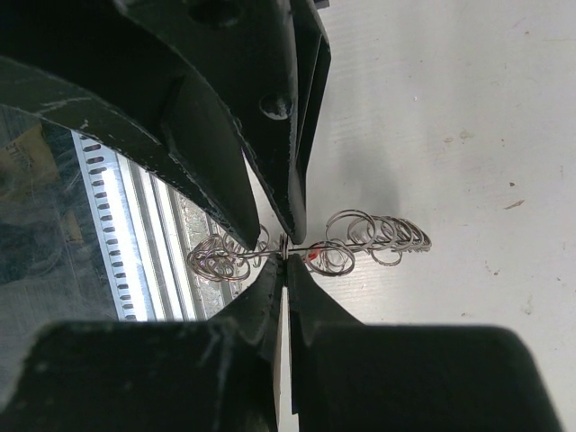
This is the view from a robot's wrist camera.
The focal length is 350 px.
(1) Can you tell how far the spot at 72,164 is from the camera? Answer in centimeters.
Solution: 32.0 centimeters.
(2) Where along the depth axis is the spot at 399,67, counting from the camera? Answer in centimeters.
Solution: 27.0 centimeters.
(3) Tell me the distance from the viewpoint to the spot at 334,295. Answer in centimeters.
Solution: 30.4 centimeters.
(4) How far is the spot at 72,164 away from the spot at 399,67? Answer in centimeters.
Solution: 29.7 centimeters.
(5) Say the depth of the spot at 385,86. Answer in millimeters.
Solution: 273 millimeters.
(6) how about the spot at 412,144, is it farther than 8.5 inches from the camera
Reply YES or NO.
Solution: YES.
